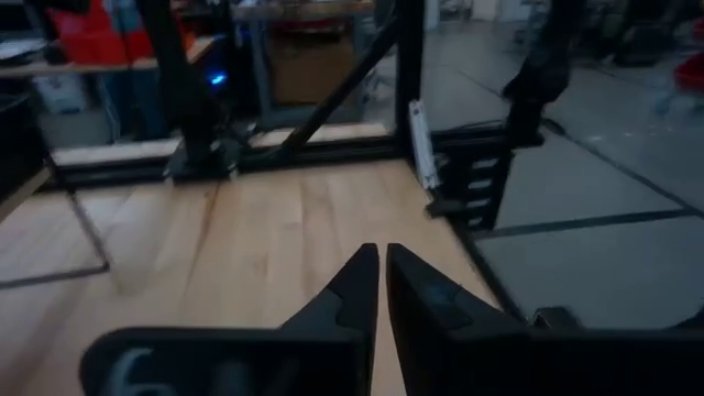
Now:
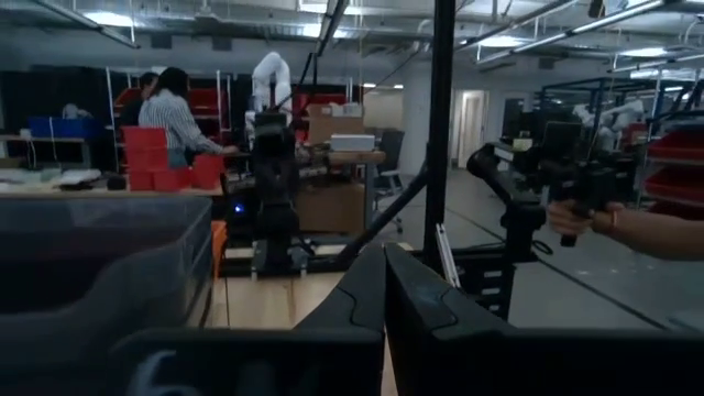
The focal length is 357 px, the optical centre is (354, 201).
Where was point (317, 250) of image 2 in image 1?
[260, 139]
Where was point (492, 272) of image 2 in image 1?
[483, 161]
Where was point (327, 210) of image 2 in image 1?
[311, 77]
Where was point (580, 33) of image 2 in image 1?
out of view
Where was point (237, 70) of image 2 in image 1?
out of view
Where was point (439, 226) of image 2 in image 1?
[413, 104]
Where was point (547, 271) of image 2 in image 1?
[556, 137]
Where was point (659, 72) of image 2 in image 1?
out of view
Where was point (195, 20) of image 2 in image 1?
out of view
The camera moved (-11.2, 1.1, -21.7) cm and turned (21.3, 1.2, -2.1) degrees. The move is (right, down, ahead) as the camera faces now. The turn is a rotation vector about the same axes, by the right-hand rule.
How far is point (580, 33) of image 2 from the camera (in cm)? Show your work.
In image 1: out of view, so can't triangulate
Estimated depth ≈ 501.1 cm
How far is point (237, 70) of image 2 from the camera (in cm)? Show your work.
In image 1: out of view, so can't triangulate
Estimated depth ≈ 502.1 cm
